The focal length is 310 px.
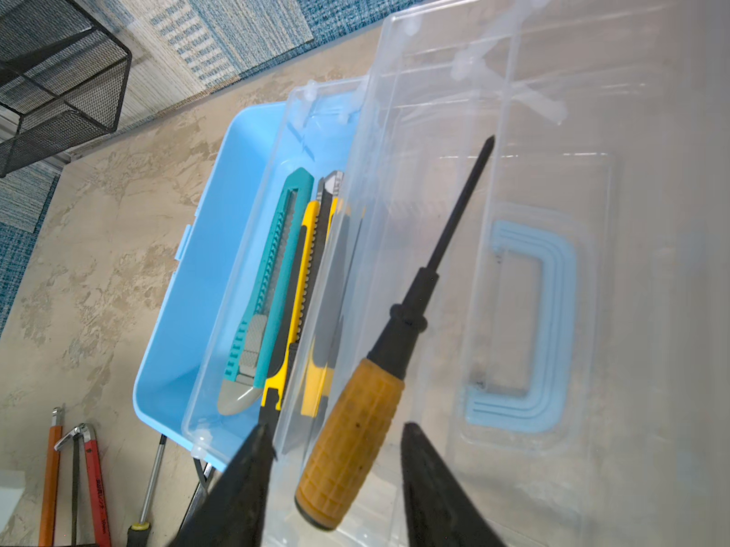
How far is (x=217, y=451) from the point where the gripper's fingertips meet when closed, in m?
0.111

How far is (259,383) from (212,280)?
0.141 meters

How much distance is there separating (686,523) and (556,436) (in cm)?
5.9

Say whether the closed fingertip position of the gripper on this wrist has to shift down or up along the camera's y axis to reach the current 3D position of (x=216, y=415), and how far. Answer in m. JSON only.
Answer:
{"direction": "down", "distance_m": 0.032}

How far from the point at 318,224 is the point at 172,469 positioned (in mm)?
273

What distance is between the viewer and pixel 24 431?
1.250 ft

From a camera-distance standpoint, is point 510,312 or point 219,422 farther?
point 510,312

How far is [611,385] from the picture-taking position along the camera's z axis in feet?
0.644

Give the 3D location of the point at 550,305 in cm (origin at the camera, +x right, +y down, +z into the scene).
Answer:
(12.1, 2.0, 21.6)

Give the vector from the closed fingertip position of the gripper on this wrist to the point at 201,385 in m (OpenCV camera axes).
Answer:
(-0.089, 0.014, 0.084)

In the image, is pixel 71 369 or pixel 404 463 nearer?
pixel 404 463

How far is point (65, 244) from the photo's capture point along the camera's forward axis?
1.597 ft

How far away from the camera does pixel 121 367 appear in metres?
0.348

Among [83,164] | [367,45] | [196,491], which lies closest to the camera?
[196,491]

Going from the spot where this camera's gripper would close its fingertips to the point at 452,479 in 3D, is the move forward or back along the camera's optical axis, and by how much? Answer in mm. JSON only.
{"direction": "back", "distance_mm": 20}

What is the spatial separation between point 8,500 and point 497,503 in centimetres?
33.3

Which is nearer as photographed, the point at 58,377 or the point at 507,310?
the point at 507,310

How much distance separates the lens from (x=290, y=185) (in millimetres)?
215

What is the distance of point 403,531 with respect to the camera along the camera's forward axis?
8.18 inches

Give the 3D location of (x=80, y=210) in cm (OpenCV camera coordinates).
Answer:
(-50.7, -10.4, 50.0)

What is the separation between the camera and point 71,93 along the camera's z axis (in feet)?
1.481

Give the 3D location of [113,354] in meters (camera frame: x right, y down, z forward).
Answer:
(-0.317, 0.096, 0.359)

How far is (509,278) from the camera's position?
0.757ft

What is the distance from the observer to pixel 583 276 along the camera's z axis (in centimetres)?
21.6

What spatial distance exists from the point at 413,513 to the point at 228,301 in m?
0.152

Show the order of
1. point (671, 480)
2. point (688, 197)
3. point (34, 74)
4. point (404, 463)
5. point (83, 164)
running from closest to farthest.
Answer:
point (404, 463) → point (671, 480) → point (688, 197) → point (34, 74) → point (83, 164)

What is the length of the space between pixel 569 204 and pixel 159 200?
18.95 inches
